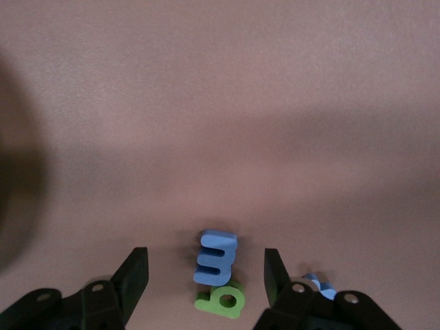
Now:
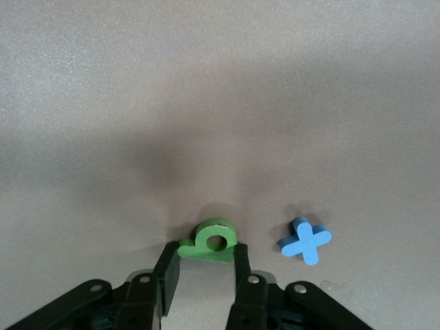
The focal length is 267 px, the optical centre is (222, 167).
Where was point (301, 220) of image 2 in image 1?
[311, 276]
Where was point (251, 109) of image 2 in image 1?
[280, 182]
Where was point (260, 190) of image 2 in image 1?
[280, 247]
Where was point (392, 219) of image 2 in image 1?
[390, 285]
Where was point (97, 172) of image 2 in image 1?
[149, 216]
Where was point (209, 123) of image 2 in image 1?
[245, 189]
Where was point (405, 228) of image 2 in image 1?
[402, 294]
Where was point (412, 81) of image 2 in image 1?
[412, 174]
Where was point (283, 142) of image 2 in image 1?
[303, 210]
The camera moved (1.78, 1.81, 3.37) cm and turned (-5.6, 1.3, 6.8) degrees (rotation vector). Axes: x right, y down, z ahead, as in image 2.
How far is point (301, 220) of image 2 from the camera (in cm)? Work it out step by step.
Match in image 1: (311, 276)
Lens distortion: small
Corrected for the turn = (311, 276) rotated by (5.6, -1.3, -6.8) degrees = (312, 236)
Parallax in y = 236 − 220 = 16 px
Pixels from centre = 236 − 167 = 69 px
Depth = (focal length × move down − pixels from centre × move ahead) / parallax = (267 × 1.81 − 69 × 3.37) / 16 = (483.27 − 232.53) / 16 = 250.74 / 16 = 15.7 cm
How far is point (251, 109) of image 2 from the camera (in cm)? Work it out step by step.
Match in image 1: (280, 182)
Lens distortion: small
Corrected for the turn = (280, 182) rotated by (5.6, -1.3, -6.8) degrees = (274, 149)
Parallax in y = 149 − 109 = 40 px
Pixels from centre = 149 − 167 = -18 px
Depth = (focal length × move down − pixels from centre × move ahead) / parallax = (267 × 1.81 − (-18) × 3.37) / 40 = (483.27 − (-60.66)) / 40 = 543.93 / 40 = 13.6 cm
